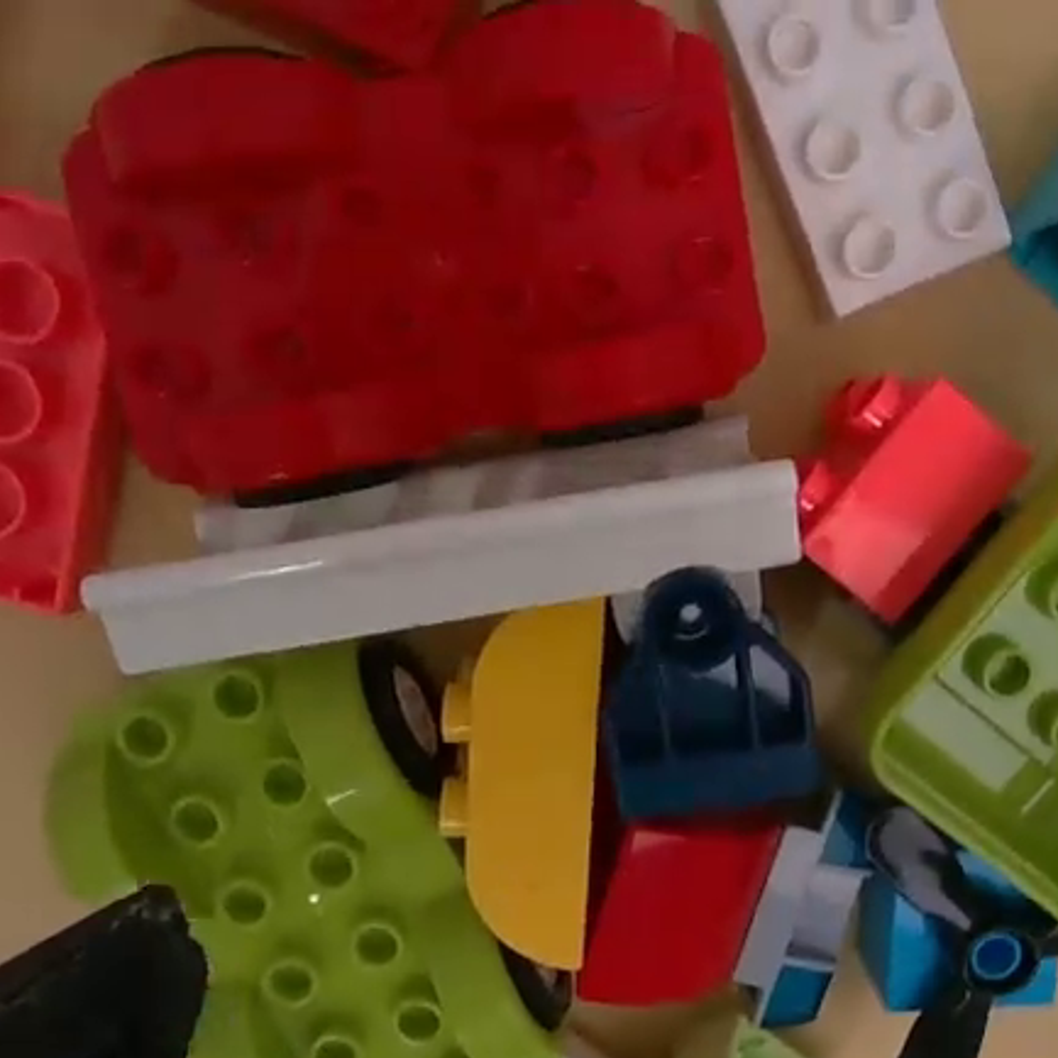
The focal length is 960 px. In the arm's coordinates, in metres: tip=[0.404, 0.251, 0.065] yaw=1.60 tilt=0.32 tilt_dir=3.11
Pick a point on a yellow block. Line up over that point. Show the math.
Yellow block: pixel (526, 707)
Where the gripper would land: (634, 768)
Error right in the picture ≈ -0.017 m
Error up in the picture ≈ 0.009 m
Picture right, in the arm's axes = (cos(yaw), sin(yaw)) = (cos(1.60), sin(1.60)) = (-0.029, 1.000)
Picture up, in the arm's axes = (-sin(yaw), cos(yaw)) = (-1.000, -0.029)
Move = error right × picture right + error up × picture up = -0.017 × (-0.029, 1.000) + 0.009 × (-1.000, -0.029) = (-0.009, -0.017) m
New position = tip + move = (0.404, 0.251) + (-0.009, -0.017) = (0.395, 0.234) m
Distance to move = √((-0.009)² + (-0.017)²) = 0.019 m
Already lined up (within 0.02 m)? 0.019 < 0.02, so yes
